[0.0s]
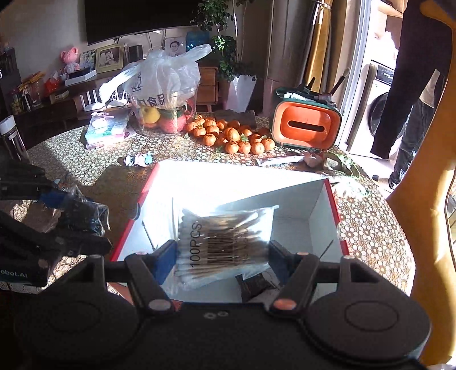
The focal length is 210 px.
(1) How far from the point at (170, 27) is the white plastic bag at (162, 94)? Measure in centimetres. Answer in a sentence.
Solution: The estimated distance from the point at (170, 27) to the white plastic bag at (162, 94) is 151.3 cm.
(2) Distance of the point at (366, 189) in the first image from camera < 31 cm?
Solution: nope
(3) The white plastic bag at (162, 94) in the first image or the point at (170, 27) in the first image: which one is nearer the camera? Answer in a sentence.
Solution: Between the white plastic bag at (162, 94) in the first image and the point at (170, 27) in the first image, the lens is nearest to the white plastic bag at (162, 94) in the first image.
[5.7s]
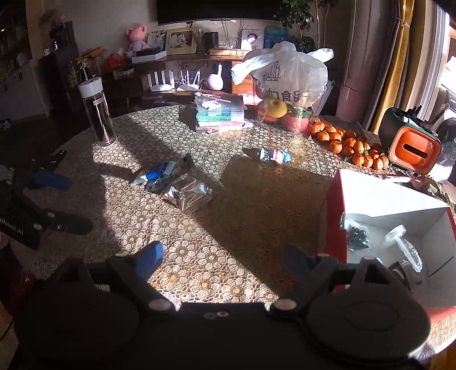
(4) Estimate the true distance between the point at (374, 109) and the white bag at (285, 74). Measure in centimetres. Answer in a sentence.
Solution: The real-world distance between the point at (374, 109) and the white bag at (285, 74) is approximately 123.0 cm.
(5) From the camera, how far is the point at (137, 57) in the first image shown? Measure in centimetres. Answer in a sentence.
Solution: The point at (137, 57) in the first image shown is at a depth of 153.8 cm.
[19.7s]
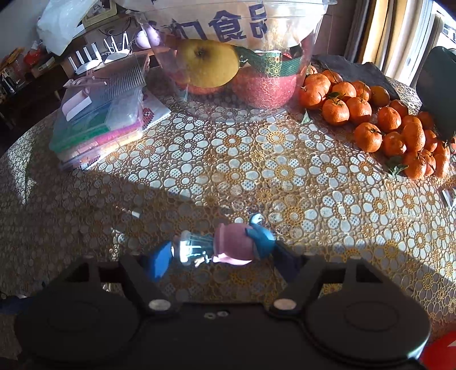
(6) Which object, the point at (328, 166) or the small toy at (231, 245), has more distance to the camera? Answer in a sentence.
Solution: Of the point at (328, 166) and the small toy at (231, 245), the camera is farther from the point at (328, 166).
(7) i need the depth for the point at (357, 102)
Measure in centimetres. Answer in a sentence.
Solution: From where the picture was taken, the point at (357, 102) is about 20.7 cm away.
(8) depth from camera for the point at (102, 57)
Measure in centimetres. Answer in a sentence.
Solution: In this image, the depth of the point at (102, 57) is roughly 119.0 cm.
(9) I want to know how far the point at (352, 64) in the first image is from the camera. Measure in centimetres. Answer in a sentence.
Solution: Measured from the camera, the point at (352, 64) in the first image is 104.0 cm away.
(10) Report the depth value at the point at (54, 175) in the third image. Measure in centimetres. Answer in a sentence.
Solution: Measured from the camera, the point at (54, 175) in the third image is 23.9 cm away.
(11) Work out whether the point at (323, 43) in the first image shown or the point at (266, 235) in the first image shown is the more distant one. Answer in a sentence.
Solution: Checking the point at (323, 43) in the first image shown against the point at (266, 235) in the first image shown, the farther from the camera turns out to be the point at (323, 43) in the first image shown.
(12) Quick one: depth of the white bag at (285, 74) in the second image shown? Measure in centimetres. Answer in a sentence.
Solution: The distance from the camera to the white bag at (285, 74) in the second image shown is 44.2 cm.
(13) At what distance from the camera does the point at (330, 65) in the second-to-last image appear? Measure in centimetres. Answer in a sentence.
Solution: The camera is separated from the point at (330, 65) in the second-to-last image by 135.2 cm.
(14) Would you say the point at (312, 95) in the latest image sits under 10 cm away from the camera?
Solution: nope
